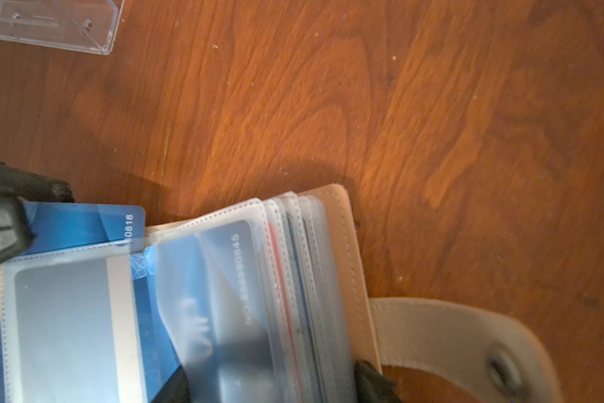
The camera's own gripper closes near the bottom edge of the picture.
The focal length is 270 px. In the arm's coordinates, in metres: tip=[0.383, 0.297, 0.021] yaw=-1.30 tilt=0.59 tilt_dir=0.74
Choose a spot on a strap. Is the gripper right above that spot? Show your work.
Strap: pixel (466, 343)
Going straight down, the gripper lands at: (277, 379)
Offset right in the image ≈ 0.060 m
Offset up in the image ≈ 0.015 m
Image right, in the arm's axes = (cos(yaw), sin(yaw)) = (cos(-1.30), sin(-1.30)) = (0.267, -0.964)
Image up, in the arm's axes = (-sin(yaw), cos(yaw)) = (0.964, 0.267)
Move = offset right × image right + offset up × image up = 0.060 × (0.267, -0.964) + 0.015 × (0.964, 0.267) = (0.030, -0.054) m
New position = tip + move = (0.383, 0.297) + (0.030, -0.054) = (0.413, 0.243) m
Distance to move = √(0.030² + (-0.054)²) = 0.062 m
Lined up (within 0.02 m)? 0.062 ≥ 0.02, so no
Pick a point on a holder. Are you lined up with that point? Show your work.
Holder: pixel (344, 239)
Going straight down, the gripper lands at: (277, 379)
Offset right in the image ≈ 0.023 m
Offset up in the image ≈ 0.046 m
Image right, in the arm's axes = (cos(yaw), sin(yaw)) = (cos(-1.30), sin(-1.30)) = (0.267, -0.964)
Image up, in the arm's axes = (-sin(yaw), cos(yaw)) = (0.964, 0.267)
Move = offset right × image right + offset up × image up = 0.023 × (0.267, -0.964) + 0.046 × (0.964, 0.267) = (0.050, -0.010) m
New position = tip + move = (0.383, 0.297) + (0.050, -0.010) = (0.433, 0.287) m
Distance to move = √(0.050² + (-0.010)²) = 0.051 m
Lined up (within 0.02 m)? 0.051 ≥ 0.02, so no
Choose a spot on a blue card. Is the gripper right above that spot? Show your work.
Blue card: pixel (84, 226)
Going straight down, the gripper lands at: (277, 379)
Offset right in the image ≈ -0.072 m
Offset up in the image ≈ 0.050 m
Image right, in the arm's axes = (cos(yaw), sin(yaw)) = (cos(-1.30), sin(-1.30)) = (0.267, -0.964)
Image up, in the arm's axes = (-sin(yaw), cos(yaw)) = (0.964, 0.267)
Move = offset right × image right + offset up × image up = -0.072 × (0.267, -0.964) + 0.050 × (0.964, 0.267) = (0.029, 0.083) m
New position = tip + move = (0.383, 0.297) + (0.029, 0.083) = (0.412, 0.380) m
Distance to move = √(0.029² + 0.083²) = 0.088 m
Lined up (within 0.02 m)? 0.088 ≥ 0.02, so no
